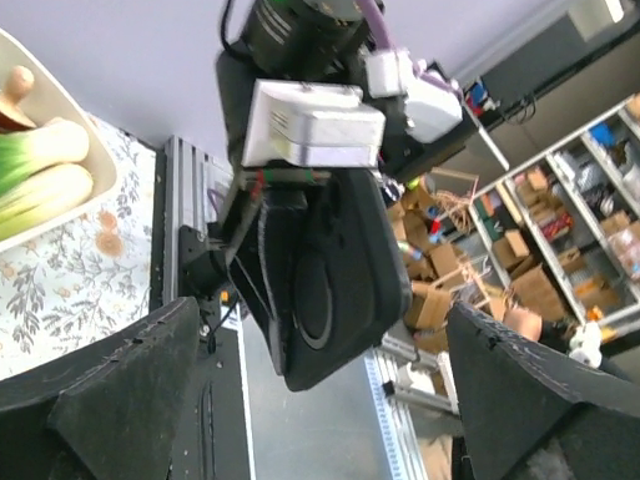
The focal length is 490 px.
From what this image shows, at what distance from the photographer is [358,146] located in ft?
0.686

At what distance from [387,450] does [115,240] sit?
0.609 metres

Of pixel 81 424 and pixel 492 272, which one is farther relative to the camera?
pixel 492 272

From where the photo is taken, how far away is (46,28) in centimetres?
71.7

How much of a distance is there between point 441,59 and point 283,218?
74.4cm

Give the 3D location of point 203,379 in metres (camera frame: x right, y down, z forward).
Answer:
(-0.157, 0.190, 0.658)

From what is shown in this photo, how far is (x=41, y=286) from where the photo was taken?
555 millimetres

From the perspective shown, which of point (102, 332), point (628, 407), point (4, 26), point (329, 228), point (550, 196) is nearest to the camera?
point (628, 407)

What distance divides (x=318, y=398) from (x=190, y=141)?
20.87 inches

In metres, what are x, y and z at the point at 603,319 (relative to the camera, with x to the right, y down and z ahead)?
(2.053, 0.579, 3.470)

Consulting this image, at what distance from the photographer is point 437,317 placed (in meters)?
3.357

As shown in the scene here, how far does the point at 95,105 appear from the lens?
827mm

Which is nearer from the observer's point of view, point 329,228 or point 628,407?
point 628,407

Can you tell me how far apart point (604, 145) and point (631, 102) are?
1.239ft

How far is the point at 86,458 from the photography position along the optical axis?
0.264 feet

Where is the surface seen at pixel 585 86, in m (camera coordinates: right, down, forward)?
(2.397, -1.384, 4.337)

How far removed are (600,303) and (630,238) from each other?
0.520 meters

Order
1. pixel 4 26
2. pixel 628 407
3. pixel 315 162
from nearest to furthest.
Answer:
pixel 628 407
pixel 315 162
pixel 4 26

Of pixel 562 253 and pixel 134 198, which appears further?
pixel 562 253

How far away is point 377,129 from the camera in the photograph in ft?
0.686

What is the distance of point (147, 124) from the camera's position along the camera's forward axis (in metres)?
0.876

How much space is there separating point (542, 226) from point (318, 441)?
3.856 metres

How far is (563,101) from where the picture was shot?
4.424 meters
